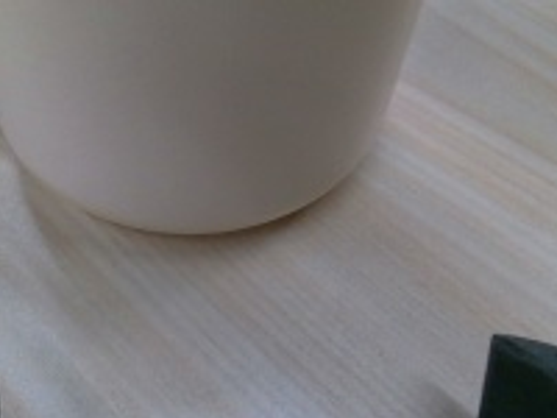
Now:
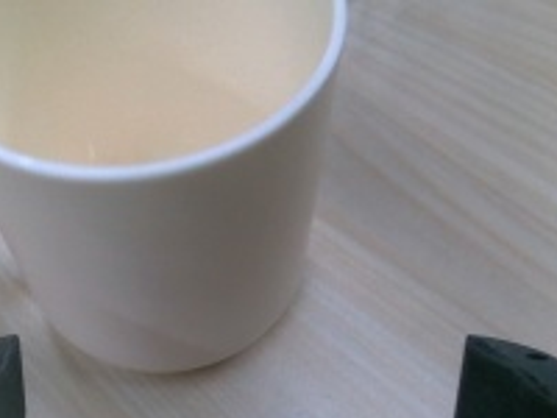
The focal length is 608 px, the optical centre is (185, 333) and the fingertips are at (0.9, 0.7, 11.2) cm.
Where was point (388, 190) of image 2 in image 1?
[482, 51]
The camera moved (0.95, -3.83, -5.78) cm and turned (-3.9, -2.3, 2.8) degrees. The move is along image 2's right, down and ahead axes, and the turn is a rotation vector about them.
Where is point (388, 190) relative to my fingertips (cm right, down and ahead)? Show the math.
Same point in image 1: (482, 51)
Lens distortion: small
Without the rotation = (482, 51) rotated by (3.9, 2.3, -2.8) degrees = (508, -23)
Parallax in y = -23 - 190 = -213 px
Pixels from centre = -23 - 333 = -356 px
Depth = (focal length * move down - pixels from centre * move ahead) / parallax = (608 * (-3.83) - (-356) * (-5.78)) / (-213) = (-2328.64 - 2057.68) / (-213) = -4386.32 / (-213) = 20.6 cm
Right of the camera = (x - centre x) * depth / focal length = (388 - 185) * 20.6 / 608 = 6.9 cm
Down from the camera = (y - centre y) * depth / focal length = (190 - 333) * 20.6 / 608 = -4.8 cm
From the fingertips = (right, down, depth) - fingertips = (6.9, -4.8, 20.6) - (0.9, 0.7, 11.2) = (6.0, -5.5, 9.4) cm
Would closing now pinch that exact spot? no
